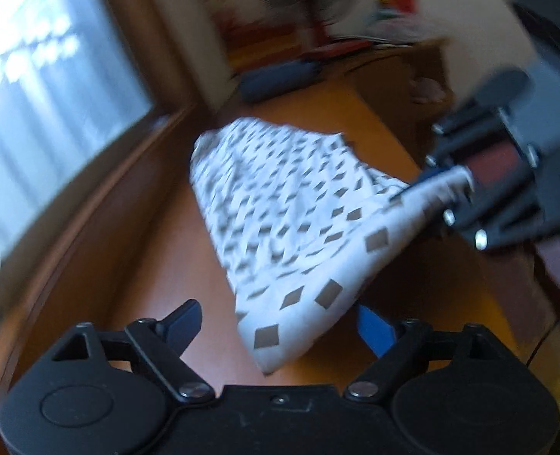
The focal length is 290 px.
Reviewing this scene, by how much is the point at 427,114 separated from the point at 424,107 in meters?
0.048

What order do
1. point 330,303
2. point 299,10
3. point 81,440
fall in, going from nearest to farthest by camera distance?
point 81,440 < point 330,303 < point 299,10

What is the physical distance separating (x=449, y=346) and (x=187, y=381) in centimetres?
8.1

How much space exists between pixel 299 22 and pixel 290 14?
0.166 feet

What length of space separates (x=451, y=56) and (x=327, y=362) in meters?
1.665

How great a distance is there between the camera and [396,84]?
1.107m

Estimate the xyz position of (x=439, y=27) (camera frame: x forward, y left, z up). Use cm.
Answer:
(97.0, -78.3, 99.4)

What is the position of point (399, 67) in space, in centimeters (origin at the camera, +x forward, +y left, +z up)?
(106.3, -54.2, 73.2)

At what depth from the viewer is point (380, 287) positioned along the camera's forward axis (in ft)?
0.733

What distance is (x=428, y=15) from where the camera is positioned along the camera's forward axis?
0.975 metres

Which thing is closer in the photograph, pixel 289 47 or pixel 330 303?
pixel 330 303

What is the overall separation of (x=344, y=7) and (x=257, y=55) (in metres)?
0.455

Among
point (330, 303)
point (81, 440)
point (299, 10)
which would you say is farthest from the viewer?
point (299, 10)

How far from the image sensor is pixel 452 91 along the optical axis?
1.192 m

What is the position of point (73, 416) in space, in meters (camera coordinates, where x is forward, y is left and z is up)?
(0.038, 0.045, -0.040)

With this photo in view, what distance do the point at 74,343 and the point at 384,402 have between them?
9.4 cm

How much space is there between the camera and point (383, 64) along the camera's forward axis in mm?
1035

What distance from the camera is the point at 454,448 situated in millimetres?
33

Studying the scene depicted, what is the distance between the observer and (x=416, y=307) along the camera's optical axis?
0.194 meters

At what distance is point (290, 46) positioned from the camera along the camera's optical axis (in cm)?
105.6

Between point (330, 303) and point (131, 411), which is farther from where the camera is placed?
point (330, 303)

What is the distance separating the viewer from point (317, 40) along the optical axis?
104.9 cm
